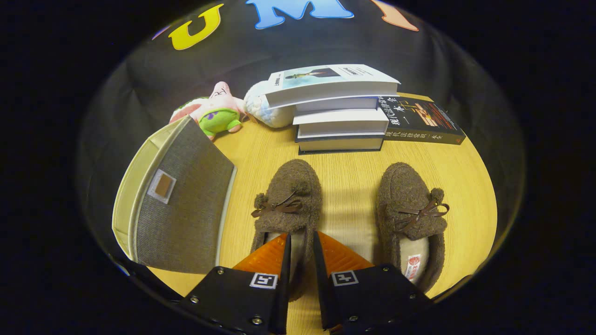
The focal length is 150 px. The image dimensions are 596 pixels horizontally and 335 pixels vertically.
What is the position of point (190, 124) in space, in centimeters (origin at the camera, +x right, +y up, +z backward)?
(-18.1, 9.1, -18.6)

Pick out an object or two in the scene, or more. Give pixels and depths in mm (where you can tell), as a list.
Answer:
- storage box (186, 209): 166 mm
- dark-covered book (421, 121): 261 mm
- pale knitted plush (265, 110)

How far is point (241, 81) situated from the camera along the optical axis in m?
0.47

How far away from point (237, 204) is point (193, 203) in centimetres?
9.6

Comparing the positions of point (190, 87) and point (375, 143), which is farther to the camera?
point (190, 87)

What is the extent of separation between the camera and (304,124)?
25.2 cm

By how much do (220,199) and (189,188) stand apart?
0.08 meters

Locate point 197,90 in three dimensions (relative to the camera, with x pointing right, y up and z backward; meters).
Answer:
(-0.473, 0.428, -0.461)

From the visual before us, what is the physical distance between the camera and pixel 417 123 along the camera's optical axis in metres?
0.26

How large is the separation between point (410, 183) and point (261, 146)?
31.9 cm

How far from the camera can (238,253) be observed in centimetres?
20.8

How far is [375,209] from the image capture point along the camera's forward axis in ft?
0.70

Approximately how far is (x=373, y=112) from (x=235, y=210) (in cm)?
33.1

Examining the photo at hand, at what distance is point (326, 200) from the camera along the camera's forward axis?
241 millimetres

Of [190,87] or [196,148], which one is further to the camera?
[190,87]

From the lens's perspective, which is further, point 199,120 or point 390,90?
point 199,120

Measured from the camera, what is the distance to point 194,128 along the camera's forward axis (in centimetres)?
19.6

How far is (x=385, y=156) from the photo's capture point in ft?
0.89
